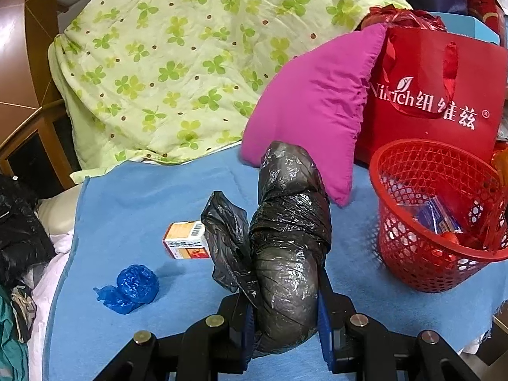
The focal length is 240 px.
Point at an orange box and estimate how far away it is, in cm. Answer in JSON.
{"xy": [184, 238], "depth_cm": 37.2}
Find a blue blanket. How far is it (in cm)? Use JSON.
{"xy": [126, 208], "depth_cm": 56.7}
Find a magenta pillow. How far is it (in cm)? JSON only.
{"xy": [312, 106], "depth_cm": 42.3}
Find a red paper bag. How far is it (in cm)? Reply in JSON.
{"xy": [435, 85], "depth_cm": 31.8}
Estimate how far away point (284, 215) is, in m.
0.12
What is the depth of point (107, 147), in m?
0.83
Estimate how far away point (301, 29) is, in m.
0.60
